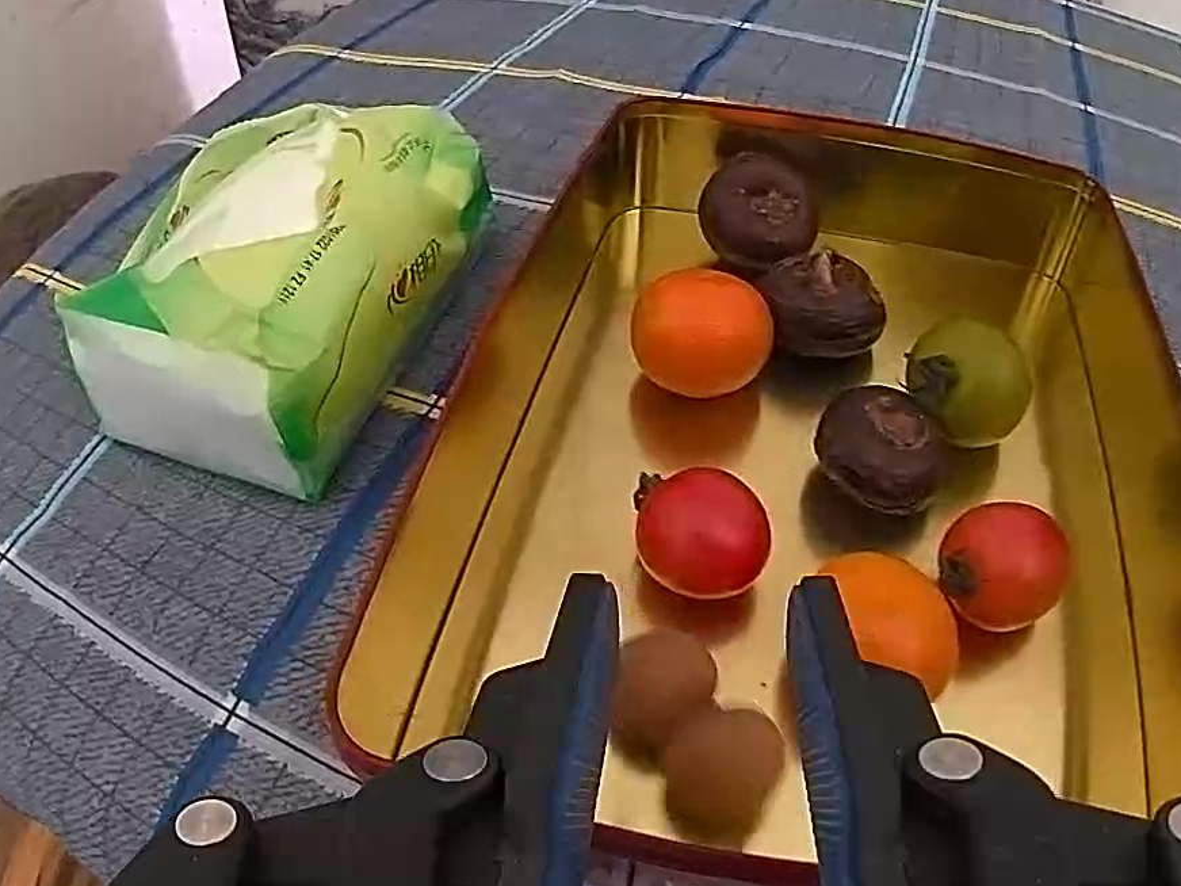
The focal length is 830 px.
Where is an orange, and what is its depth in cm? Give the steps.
Position in the image: (698, 327)
Edge pixels: (630, 333), (772, 333)
Apparent size = 772 − 630 = 142 px
Real size ≈ 3.9 cm
Depth = focal length × real size ÷ apparent size = 830 × 3.9 ÷ 142 = 22.8 cm
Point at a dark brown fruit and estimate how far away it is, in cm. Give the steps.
Position in the image: (879, 442)
Edge pixels: (831, 400), (929, 498)
Apparent size = √((929 − 831)² + (498 − 400)²) = 139 px
Real size ≈ 3.6 cm
Depth = focal length × real size ÷ apparent size = 830 × 3.6 ÷ 139 = 21.5 cm
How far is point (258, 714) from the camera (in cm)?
16.7
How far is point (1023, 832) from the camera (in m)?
0.065
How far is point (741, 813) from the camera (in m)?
0.162
